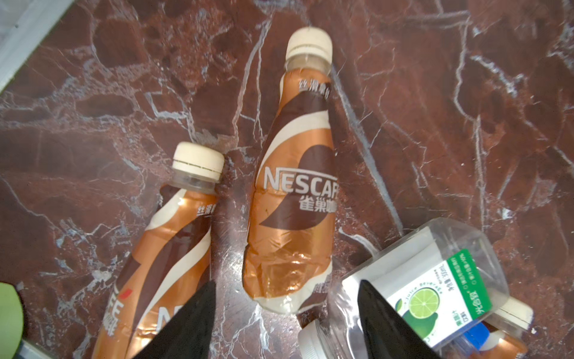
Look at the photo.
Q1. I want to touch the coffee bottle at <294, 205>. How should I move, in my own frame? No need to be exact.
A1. For the jaws to reach the coffee bottle at <294, 205>, they need to travel 6 mm to the right, 26 mm up and 32 mm forward.

